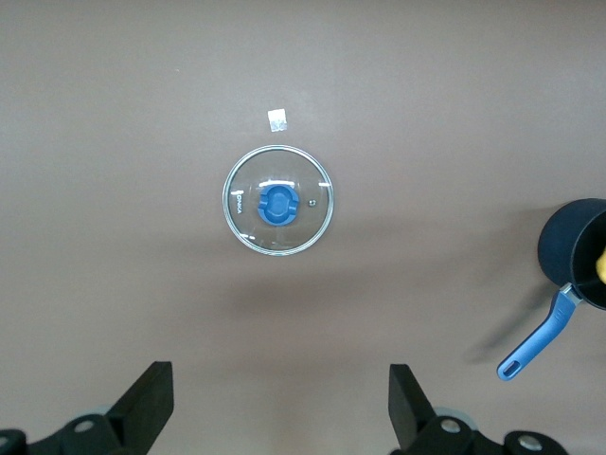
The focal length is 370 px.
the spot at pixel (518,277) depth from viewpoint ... 0.62 m
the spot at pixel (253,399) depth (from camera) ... 0.64 m
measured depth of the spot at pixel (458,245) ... 0.60 m
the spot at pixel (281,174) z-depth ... 0.57 m
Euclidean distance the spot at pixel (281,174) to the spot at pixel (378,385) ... 0.40 m
